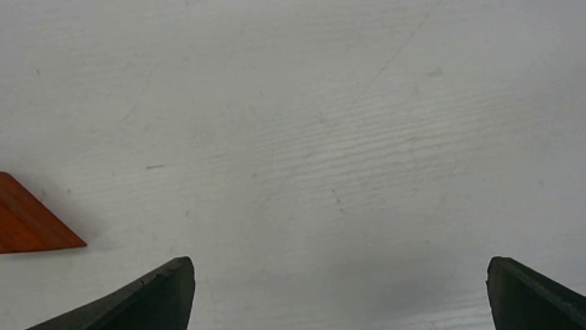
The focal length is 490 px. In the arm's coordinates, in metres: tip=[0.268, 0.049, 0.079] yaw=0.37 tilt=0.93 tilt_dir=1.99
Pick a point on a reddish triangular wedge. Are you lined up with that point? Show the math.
Reddish triangular wedge: at (10, 213)
Going straight down, the gripper lands at: (357, 245)
Error right in the image ≈ -0.160 m
Error up in the image ≈ 0.016 m
Image right, in the arm's axes = (cos(yaw), sin(yaw)) = (cos(0.37), sin(0.37)) = (0.932, 0.362)
Image up, in the arm's axes = (-sin(yaw), cos(yaw)) = (-0.362, 0.932)
Move = error right * image right + error up * image up = -0.160 * (0.932, 0.362) + 0.016 * (-0.362, 0.932) = (-0.155, -0.043) m
Goal = tip + move = (0.268, 0.049) + (-0.155, -0.043) = (0.113, 0.006) m
Distance to move = sqrt((-0.155)^2 + (-0.043)^2) = 0.161 m
Lined up (within 0.02 m)? 0.161 >= 0.02, so no
